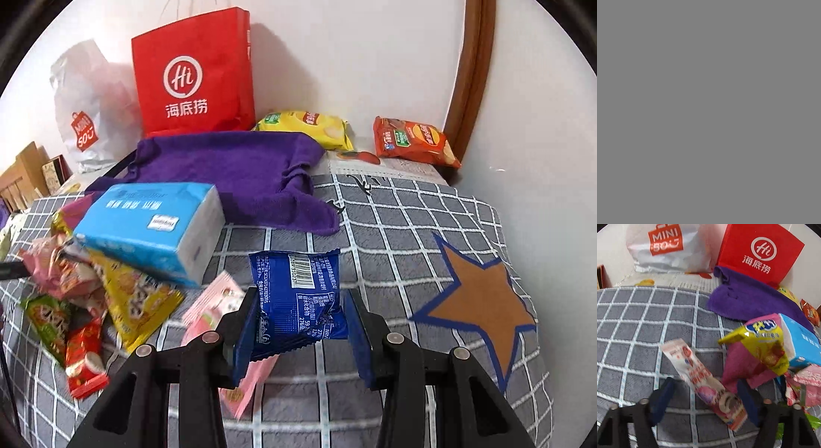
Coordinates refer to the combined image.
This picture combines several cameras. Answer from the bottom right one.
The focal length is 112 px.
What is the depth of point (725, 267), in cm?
26.1
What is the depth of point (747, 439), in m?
0.094
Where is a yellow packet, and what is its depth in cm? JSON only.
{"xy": [762, 344], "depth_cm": 10.3}
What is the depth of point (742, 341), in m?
0.113
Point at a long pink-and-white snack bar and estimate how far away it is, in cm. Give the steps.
Pixel: (700, 378)
Edge pixels: (694, 392), (712, 375)
Apparent size = sqrt((712 - 694)^2 + (392 - 375)^2) = 25 px
True size ≈ 2.5 cm
Distance = focal length * true size / apparent size = 112 * 2.5 / 25 = 11.2 cm
